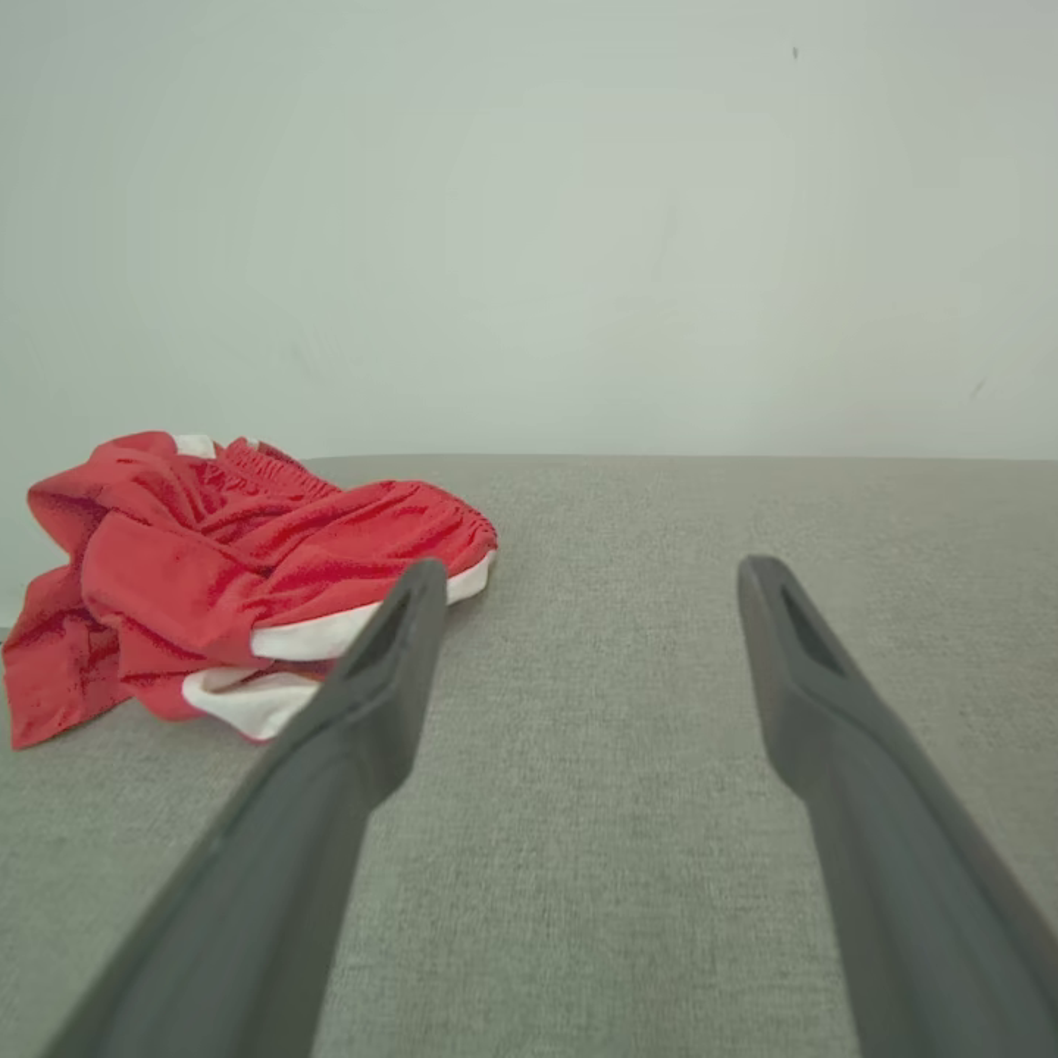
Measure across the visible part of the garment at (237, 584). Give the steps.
Actual size ≈ 19.3 cm
Edges: (26, 591), (487, 577)
Size in pixels = √((487 - 26)² + (591 - 577)²) = 461 px
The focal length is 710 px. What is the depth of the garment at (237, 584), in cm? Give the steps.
Depth = focal length · actual size / size in pixels = 710 · 19.3 / 461 = 29.7 cm
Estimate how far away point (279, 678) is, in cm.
26.0
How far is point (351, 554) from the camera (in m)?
0.309
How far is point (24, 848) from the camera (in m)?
0.231
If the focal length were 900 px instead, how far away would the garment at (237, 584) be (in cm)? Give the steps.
Depth = focal length · actual size / size in pixels = 900 · 19.3 / 461 = 37.7 cm
